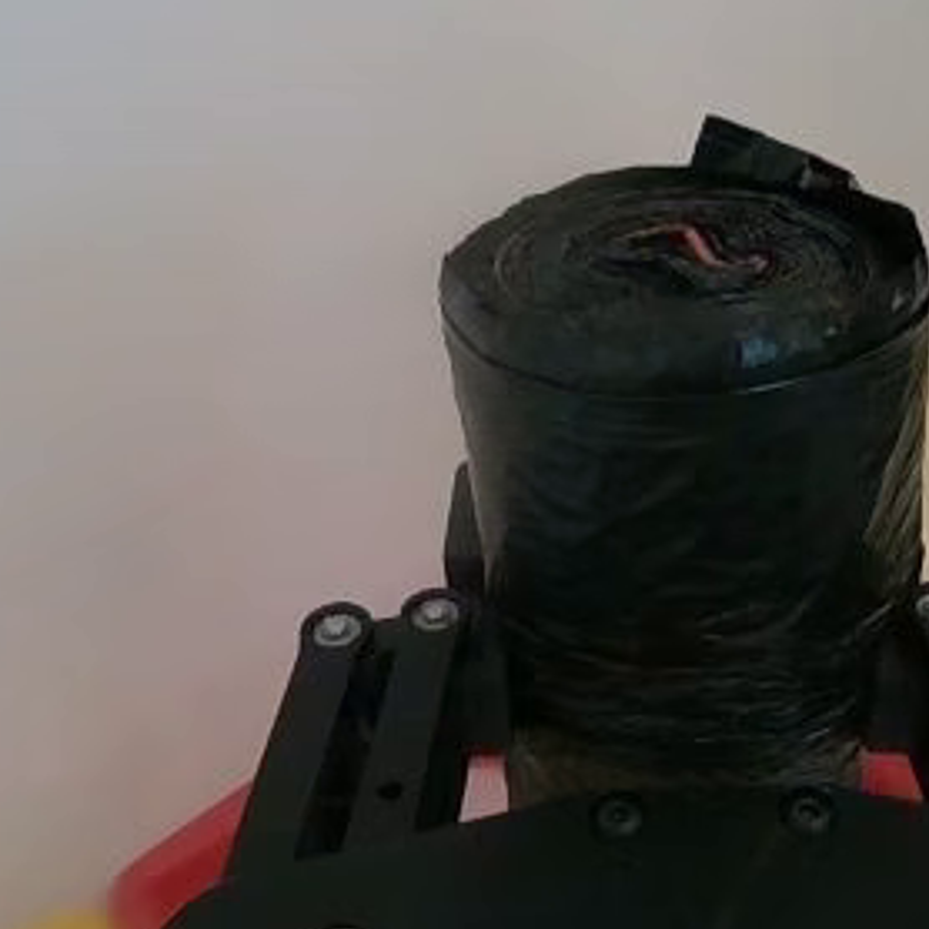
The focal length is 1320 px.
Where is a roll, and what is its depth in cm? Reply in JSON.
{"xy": [686, 429], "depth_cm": 13.4}
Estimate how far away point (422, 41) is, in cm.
41.0
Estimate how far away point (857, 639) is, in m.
0.15
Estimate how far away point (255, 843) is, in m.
0.13
